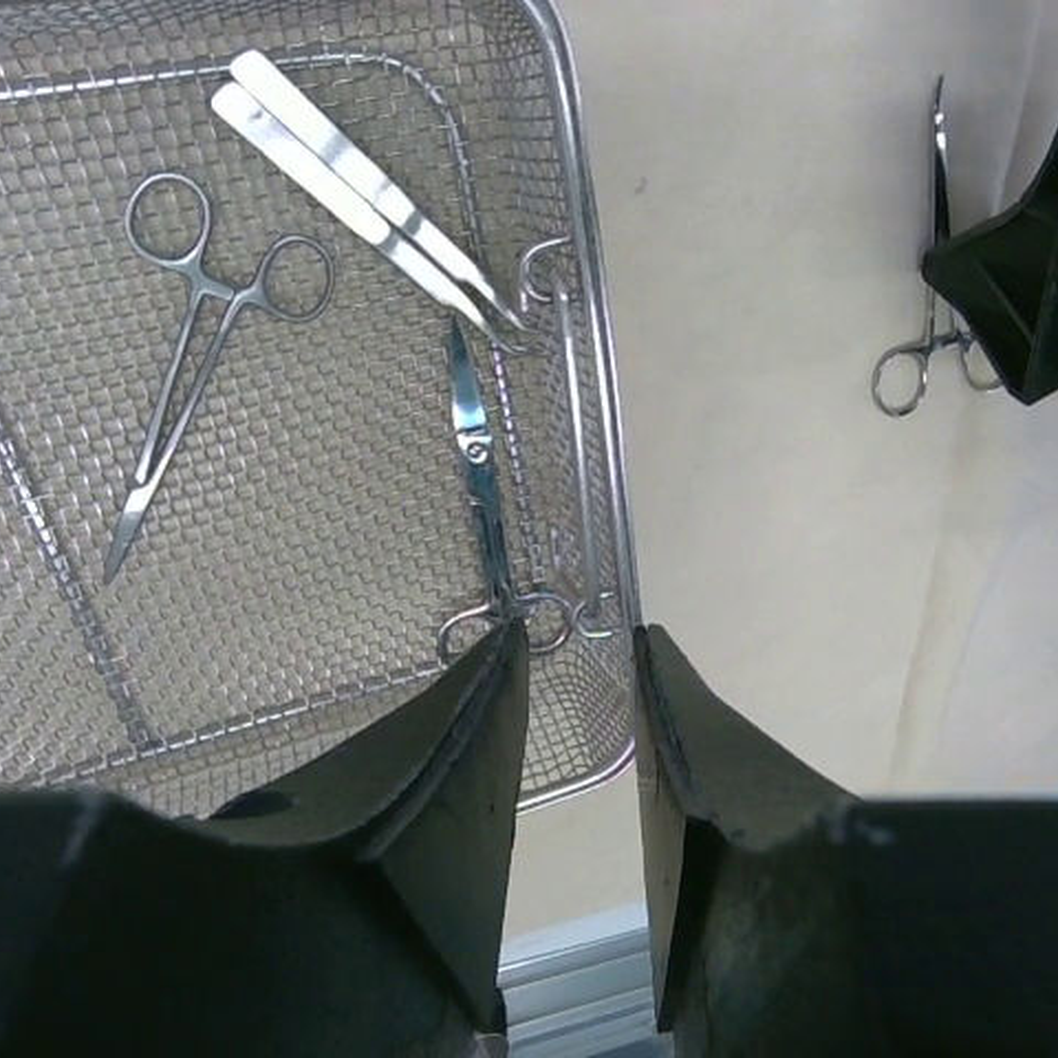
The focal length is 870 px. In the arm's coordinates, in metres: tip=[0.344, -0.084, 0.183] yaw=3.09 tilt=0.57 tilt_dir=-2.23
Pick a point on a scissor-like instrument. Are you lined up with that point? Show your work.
Scissor-like instrument: pixel (155, 457)
Spot straight below the gripper: (434, 399)
Gap right in the picture ≈ -0.088 m
Gap up in the picture ≈ -0.011 m
Picture right, in the arm's axes = (cos(yaw), sin(yaw)) = (cos(3.09), sin(3.09)) = (-0.999, 0.052)
Picture up, in the arm's axes = (-sin(yaw), cos(yaw)) = (-0.052, -0.999)
Move = gap right · picture right + gap up · picture up = -0.088 · (-0.999, 0.052) + (-0.011) · (-0.052, -0.999) = (0.088, 0.006) m
New position = tip + move = (0.344, -0.084) + (0.088, 0.006) = (0.432, -0.078) m
Length of the move = √(0.088² + 0.006²) = 0.088 m
Lined up (within 0.02 m)? 0.088 ≥ 0.02, so no
